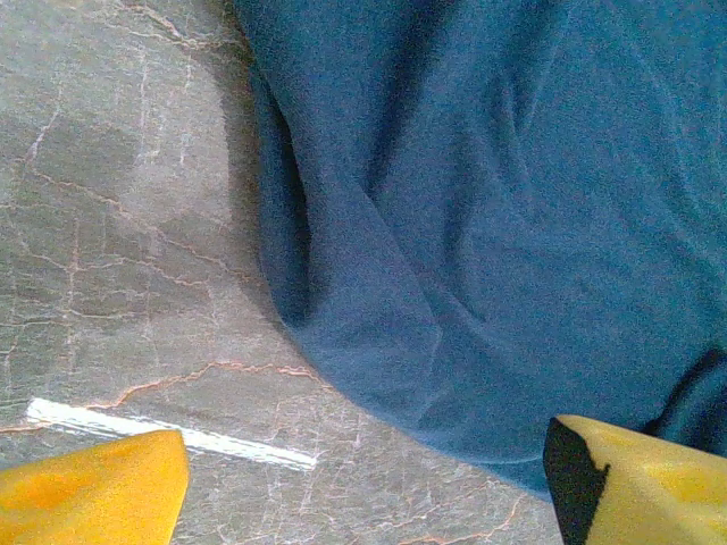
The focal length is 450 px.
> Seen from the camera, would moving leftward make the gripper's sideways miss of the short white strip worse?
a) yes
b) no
b)
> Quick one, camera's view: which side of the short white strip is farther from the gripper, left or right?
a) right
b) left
b)
